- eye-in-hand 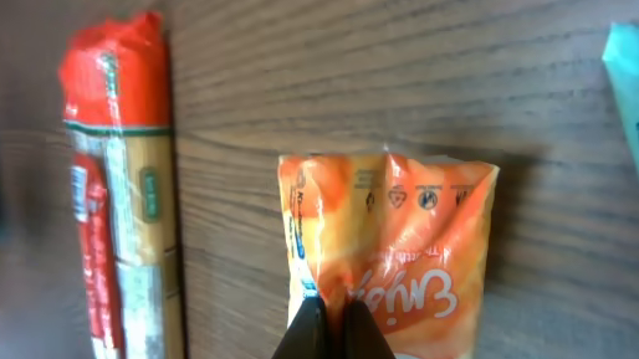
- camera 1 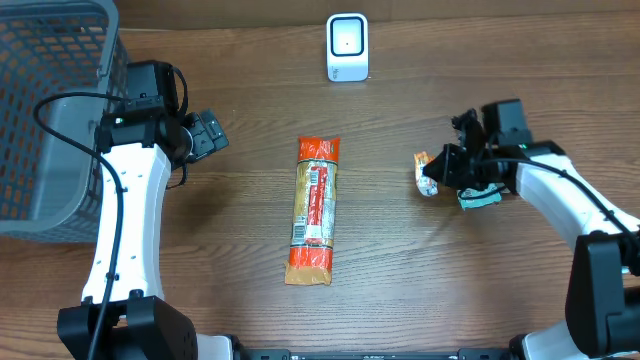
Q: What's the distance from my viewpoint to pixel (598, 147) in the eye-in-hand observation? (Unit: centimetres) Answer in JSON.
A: {"value_cm": 11.0}
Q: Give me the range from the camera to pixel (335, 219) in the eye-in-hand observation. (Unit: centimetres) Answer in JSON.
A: {"value_cm": 9.1}
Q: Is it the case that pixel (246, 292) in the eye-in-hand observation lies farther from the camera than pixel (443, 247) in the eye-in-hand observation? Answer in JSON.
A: {"value": true}
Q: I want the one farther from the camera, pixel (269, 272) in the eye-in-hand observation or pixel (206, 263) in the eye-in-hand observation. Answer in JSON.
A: {"value": "pixel (206, 263) in the eye-in-hand observation"}
